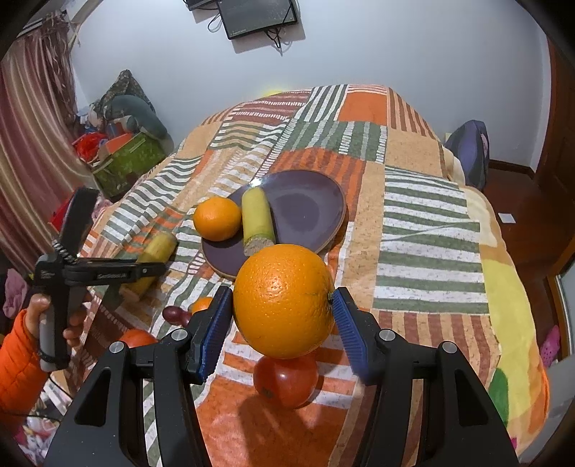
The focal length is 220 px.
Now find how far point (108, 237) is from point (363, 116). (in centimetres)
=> About 61.4 cm.
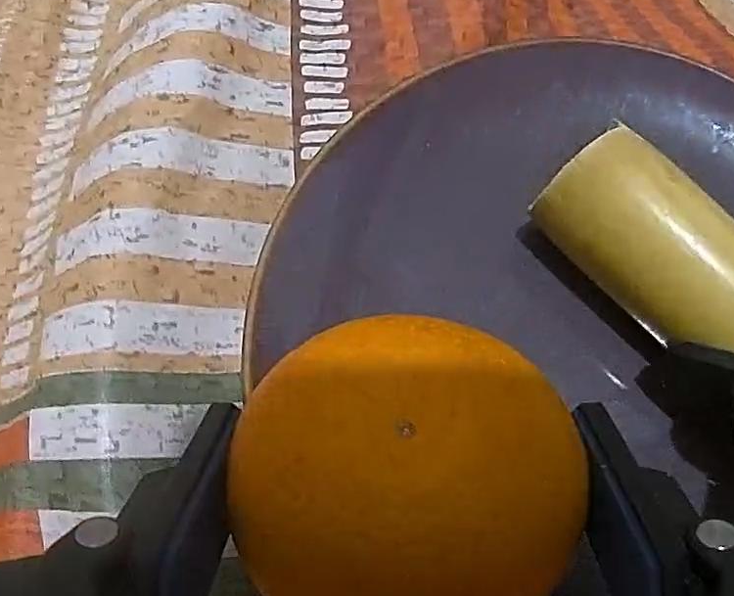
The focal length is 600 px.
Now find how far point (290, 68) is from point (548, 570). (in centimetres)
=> About 15.9 cm.
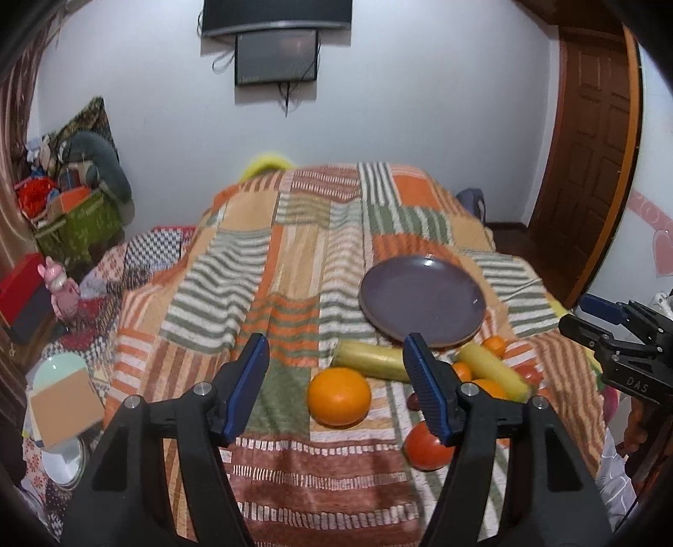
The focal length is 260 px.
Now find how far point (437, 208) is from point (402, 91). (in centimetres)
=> About 97.4 cm.
